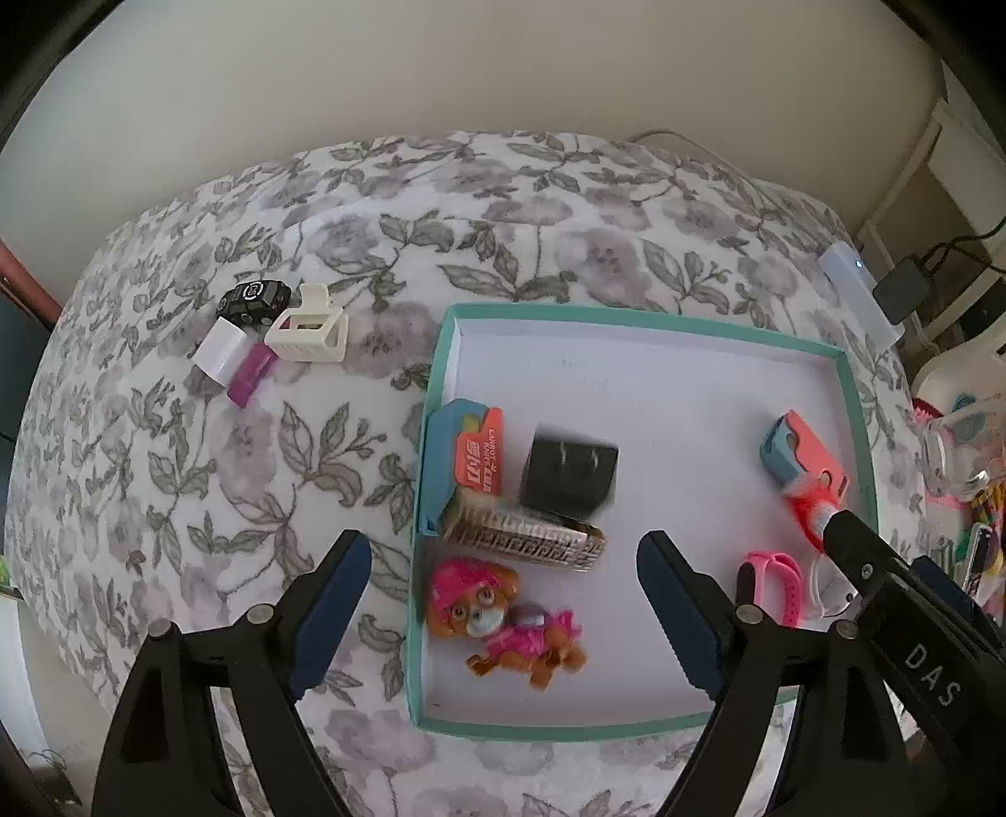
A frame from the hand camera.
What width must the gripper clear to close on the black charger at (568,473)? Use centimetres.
~3.7 centimetres

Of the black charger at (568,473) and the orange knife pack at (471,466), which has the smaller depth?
the black charger

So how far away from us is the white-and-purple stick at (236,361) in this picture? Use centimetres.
~23.5 centimetres

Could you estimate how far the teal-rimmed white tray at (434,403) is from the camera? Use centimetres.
~20.3 centimetres

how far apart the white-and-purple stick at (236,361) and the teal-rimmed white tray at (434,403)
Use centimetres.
~16.9 centimetres

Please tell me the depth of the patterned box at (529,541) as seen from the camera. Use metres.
~0.169 metres

